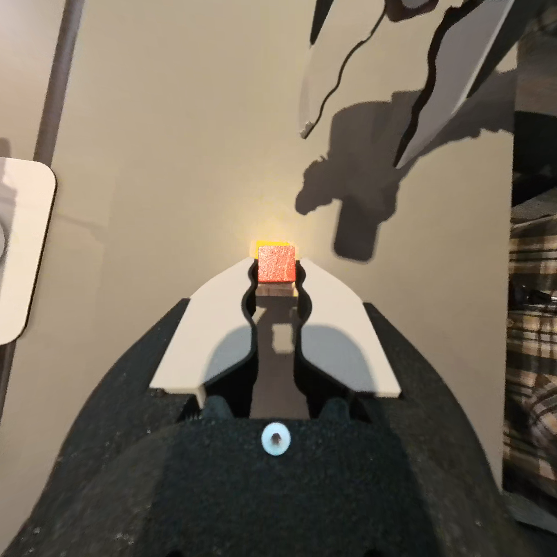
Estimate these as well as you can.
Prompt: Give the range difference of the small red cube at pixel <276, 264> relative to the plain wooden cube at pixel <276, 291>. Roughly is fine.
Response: Approximately -5 inches.

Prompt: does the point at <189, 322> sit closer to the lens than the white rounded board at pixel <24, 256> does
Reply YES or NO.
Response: YES

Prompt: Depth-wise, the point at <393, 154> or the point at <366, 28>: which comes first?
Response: The point at <366, 28> is the nearer one.

